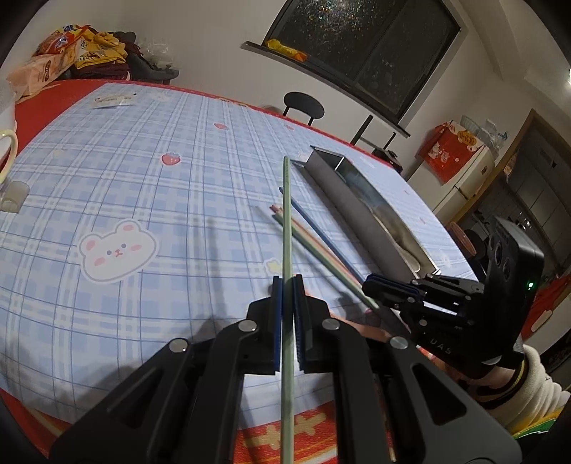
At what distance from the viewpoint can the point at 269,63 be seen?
1.004m

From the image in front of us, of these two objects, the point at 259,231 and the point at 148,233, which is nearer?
the point at 148,233

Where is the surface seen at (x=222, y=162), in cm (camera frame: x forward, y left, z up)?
(27.6, 8.5, 8.9)

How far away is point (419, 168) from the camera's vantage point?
182.1 centimetres

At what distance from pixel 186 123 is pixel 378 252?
0.356 metres

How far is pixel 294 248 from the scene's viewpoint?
226mm

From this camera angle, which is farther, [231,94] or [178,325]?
[231,94]

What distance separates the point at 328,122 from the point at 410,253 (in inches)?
54.23

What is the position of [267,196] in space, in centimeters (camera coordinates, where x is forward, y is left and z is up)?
(26.8, 2.2, 4.1)

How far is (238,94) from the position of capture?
1101 millimetres

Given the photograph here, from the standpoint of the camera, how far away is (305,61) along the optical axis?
109.2cm

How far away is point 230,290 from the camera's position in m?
0.161

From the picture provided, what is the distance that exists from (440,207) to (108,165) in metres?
2.129

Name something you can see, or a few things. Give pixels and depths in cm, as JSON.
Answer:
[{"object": "worktop", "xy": [150, 171], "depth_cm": 20.2}, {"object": "pale green chopstick", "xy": [286, 228], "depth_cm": 14.9}]

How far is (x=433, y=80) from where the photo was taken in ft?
4.253

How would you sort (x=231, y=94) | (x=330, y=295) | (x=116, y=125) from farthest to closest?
(x=231, y=94)
(x=116, y=125)
(x=330, y=295)

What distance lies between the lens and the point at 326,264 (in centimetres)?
22.8

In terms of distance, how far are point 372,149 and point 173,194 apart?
6.061 ft
